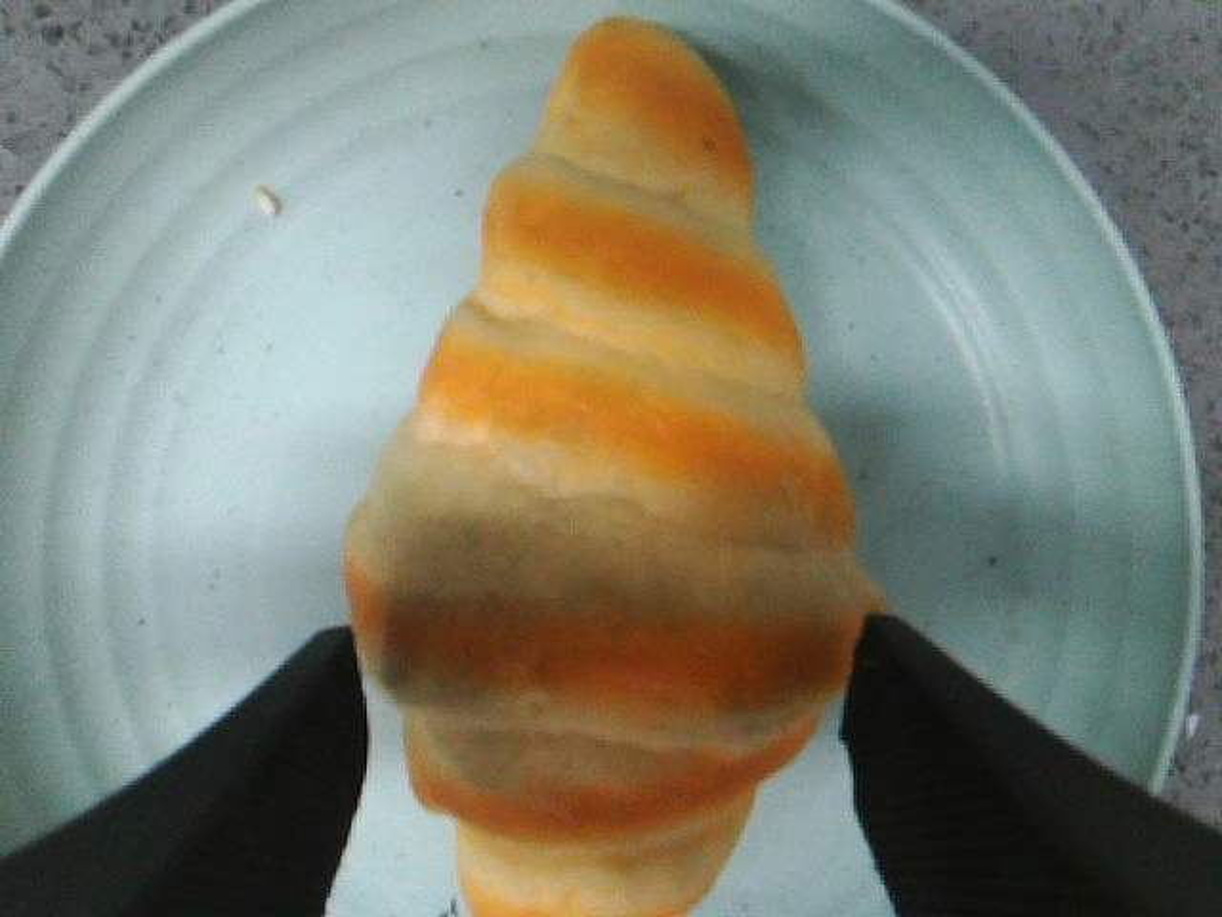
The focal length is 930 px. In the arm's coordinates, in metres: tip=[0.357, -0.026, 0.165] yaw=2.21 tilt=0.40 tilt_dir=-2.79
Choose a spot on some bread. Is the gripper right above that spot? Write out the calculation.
Bread: at (613, 593)
Where the gripper would land: (621, 687)
Gap right in the image ≈ -0.001 m
Gap up in the image ≈ 0.012 m
Image right, in the arm's axes = (cos(yaw), sin(yaw)) = (cos(2.21), sin(2.21)) = (-0.597, 0.803)
Image up, in the arm's axes = (-sin(yaw), cos(yaw)) = (-0.803, -0.597)
Move = gap right × image right + gap up × image up = -0.001 × (-0.597, 0.803) + 0.012 × (-0.803, -0.597) = (-0.009, -0.008) m
New position = tip + move = (0.357, -0.026) + (-0.009, -0.008) = (0.348, -0.034) m
Length of the move = √((-0.009)² + (-0.008)²) = 0.012 m
Lined up (within 0.02 m)? 0.012 < 0.02, so yes
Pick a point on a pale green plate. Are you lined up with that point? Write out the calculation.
Pale green plate: at (210, 358)
Where the gripper would land: (621, 687)
Gap right in the image ≈ -0.062 m
Gap up in the image ≈ 0.049 m
Image right, in the arm's axes = (cos(yaw), sin(yaw)) = (cos(2.21), sin(2.21)) = (-0.597, 0.803)
Image up, in the arm's axes = (-sin(yaw), cos(yaw)) = (-0.803, -0.597)
Move = gap right × image right + gap up × image up = -0.062 × (-0.597, 0.803) + 0.049 × (-0.803, -0.597) = (-0.002, -0.079) m
New position = tip + move = (0.357, -0.026) + (-0.002, -0.079) = (0.355, -0.105) m
Length of the move = √((-0.002)² + (-0.079)²) = 0.079 m
Lined up (within 0.02 m)? 0.079 ≥ 0.02, so no
